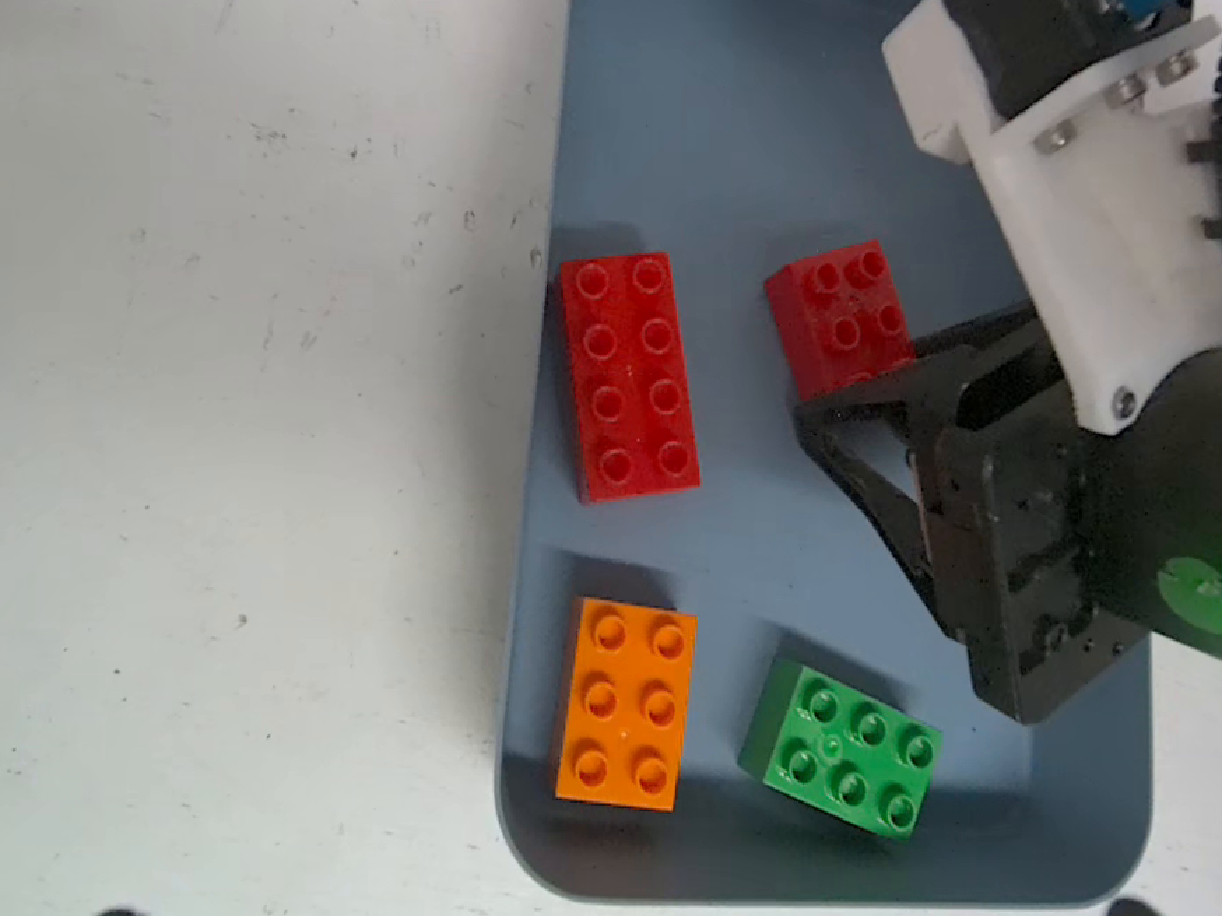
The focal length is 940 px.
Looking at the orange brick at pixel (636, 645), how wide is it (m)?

0.032 m.

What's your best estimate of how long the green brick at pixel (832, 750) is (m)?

0.053 m.

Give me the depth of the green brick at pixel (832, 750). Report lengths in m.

0.260 m.

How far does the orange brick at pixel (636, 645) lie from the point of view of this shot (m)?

0.250 m.

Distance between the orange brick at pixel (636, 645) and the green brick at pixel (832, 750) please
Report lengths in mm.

63 mm.

